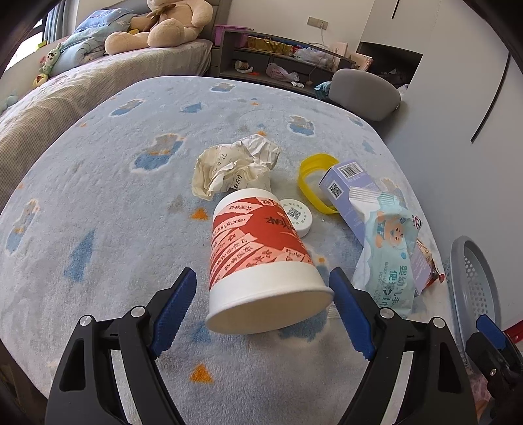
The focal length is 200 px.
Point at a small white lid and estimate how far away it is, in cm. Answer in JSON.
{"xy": [296, 216], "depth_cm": 18.2}
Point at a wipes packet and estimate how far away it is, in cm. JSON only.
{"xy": [389, 258], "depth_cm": 12.1}
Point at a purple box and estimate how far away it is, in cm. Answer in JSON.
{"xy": [344, 202], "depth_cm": 17.9}
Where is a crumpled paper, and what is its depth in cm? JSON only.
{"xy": [235, 167], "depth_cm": 17.4}
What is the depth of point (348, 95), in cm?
70.6
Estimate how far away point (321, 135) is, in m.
0.32
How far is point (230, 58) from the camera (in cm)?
102.2
